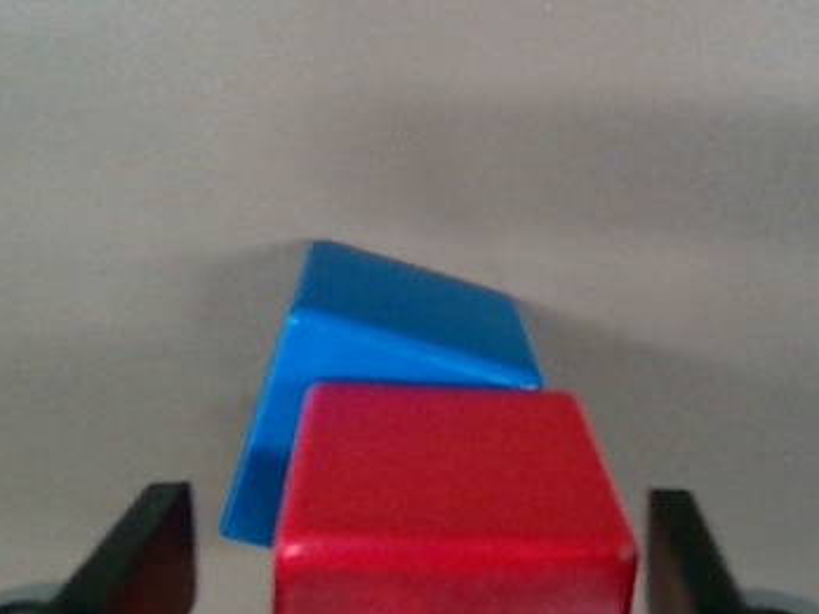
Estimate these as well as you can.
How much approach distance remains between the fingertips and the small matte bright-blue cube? ~2.5 cm
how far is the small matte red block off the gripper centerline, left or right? right: 0.5 cm
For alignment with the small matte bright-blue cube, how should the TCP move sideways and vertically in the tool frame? left: 0.7 cm / up: 3.3 cm
